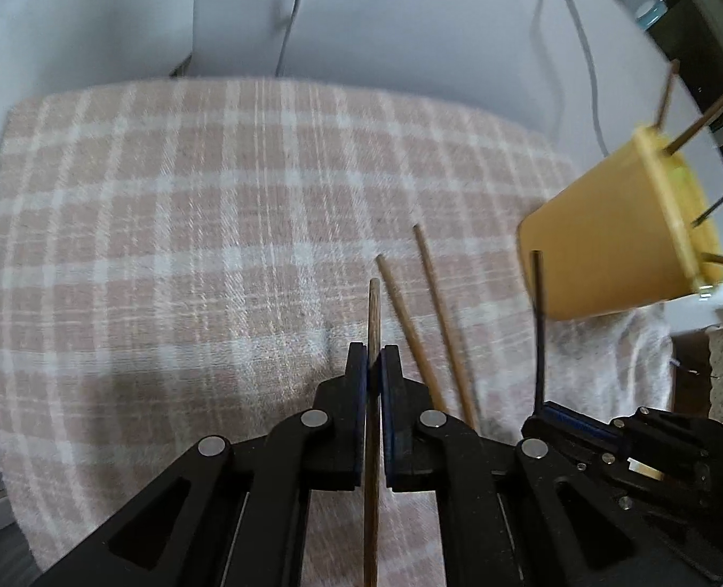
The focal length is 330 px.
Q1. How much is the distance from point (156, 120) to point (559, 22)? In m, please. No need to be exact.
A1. ~0.37 m

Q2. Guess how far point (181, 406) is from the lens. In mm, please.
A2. ~128 mm

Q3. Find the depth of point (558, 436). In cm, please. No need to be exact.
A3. ~13 cm

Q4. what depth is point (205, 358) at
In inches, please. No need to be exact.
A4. ~5 in

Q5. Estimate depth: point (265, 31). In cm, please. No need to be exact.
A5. ~29 cm

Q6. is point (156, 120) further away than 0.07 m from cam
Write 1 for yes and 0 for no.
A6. 1

